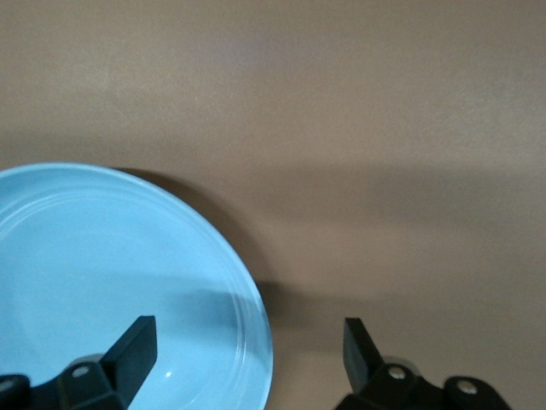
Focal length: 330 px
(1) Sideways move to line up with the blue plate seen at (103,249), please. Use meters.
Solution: Left by 0.085 meters.
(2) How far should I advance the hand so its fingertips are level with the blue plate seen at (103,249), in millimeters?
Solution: 26 millimeters.
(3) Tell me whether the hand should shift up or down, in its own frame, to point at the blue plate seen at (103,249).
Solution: Up.
